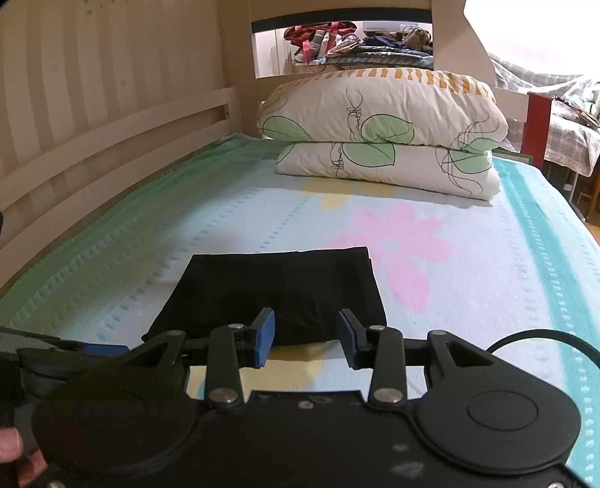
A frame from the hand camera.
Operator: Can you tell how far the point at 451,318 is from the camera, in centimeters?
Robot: 34.8 centimeters.
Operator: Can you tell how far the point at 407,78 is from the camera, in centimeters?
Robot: 58.8 centimeters.
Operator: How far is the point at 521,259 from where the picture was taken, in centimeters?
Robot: 42.2 centimeters.
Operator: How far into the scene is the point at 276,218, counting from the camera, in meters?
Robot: 0.637 meters.
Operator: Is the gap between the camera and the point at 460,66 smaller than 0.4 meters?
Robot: No.
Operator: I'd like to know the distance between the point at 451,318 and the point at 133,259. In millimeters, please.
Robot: 599 millimeters.
